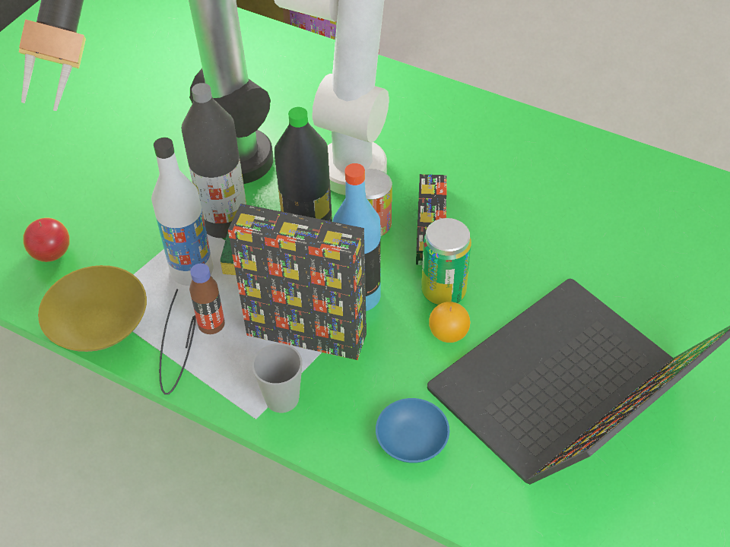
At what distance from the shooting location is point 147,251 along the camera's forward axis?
6.000 ft

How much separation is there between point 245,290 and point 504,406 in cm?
44.6

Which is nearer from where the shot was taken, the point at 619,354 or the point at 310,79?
the point at 619,354

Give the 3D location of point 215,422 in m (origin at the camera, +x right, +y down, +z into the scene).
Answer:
(-0.235, 0.235, 1.600)

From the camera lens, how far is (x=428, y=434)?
1.58 m

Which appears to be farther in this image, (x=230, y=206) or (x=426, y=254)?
(x=230, y=206)

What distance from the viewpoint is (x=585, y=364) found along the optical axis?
5.394 ft

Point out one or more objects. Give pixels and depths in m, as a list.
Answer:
- bowl [92, 308]: 1.740 m
- cup [278, 370]: 1.612 m

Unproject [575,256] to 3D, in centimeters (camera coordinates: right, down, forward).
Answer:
(37.3, -3.0, 180.6)

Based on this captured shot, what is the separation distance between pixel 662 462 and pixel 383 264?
0.58 m

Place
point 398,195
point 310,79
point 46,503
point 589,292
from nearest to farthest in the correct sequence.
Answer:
1. point 589,292
2. point 398,195
3. point 310,79
4. point 46,503

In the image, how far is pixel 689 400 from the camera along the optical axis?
1.61 m

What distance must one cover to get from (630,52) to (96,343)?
7.679 ft

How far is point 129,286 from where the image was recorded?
5.711ft

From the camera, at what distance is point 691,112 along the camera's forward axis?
321.8 centimetres

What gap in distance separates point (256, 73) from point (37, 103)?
452 millimetres

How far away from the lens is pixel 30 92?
2.11 m

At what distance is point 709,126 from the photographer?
124.99 inches
